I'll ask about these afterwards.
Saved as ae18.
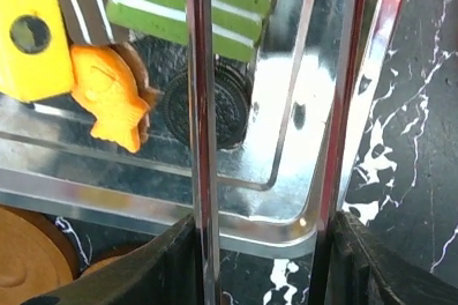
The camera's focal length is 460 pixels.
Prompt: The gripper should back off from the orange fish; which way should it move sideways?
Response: right

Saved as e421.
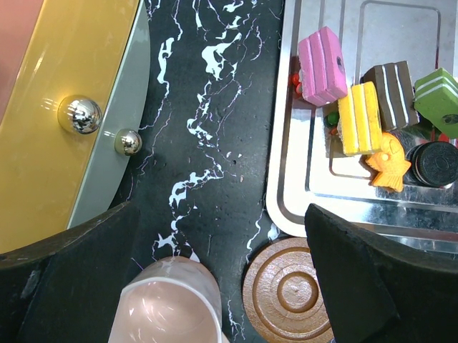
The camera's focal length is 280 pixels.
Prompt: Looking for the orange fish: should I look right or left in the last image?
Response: right

